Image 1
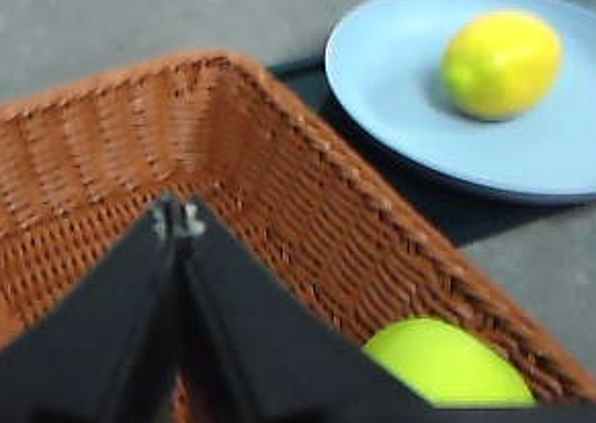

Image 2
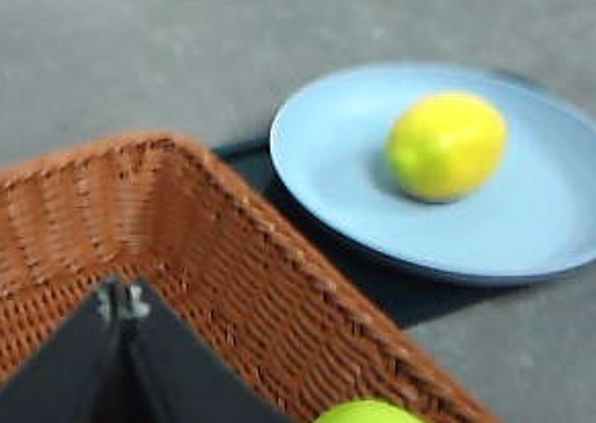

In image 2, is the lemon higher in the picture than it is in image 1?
no
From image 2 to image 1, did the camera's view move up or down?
down
